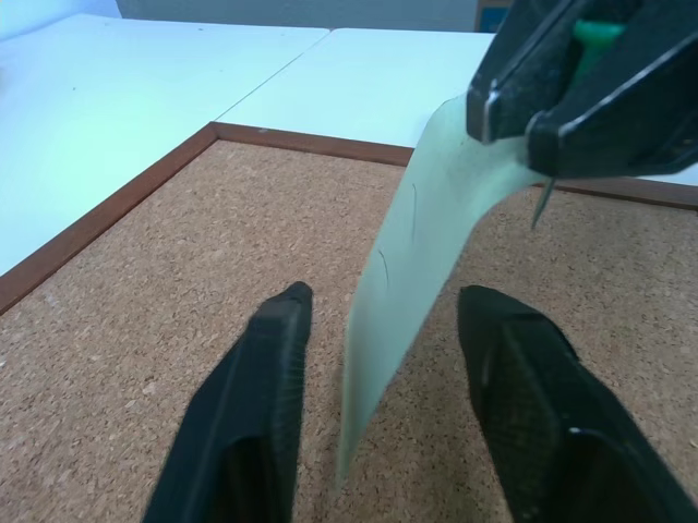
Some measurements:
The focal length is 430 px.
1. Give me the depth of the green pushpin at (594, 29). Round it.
6 centimetres
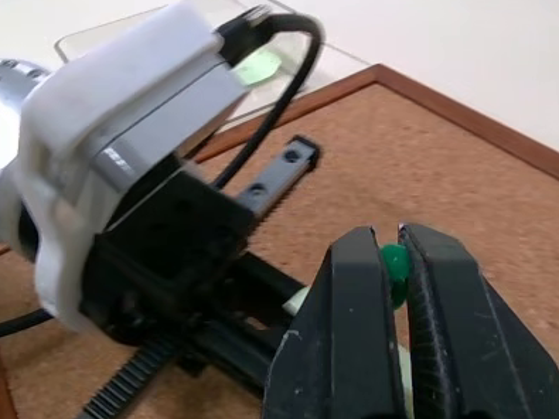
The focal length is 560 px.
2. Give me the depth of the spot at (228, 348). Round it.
16 centimetres
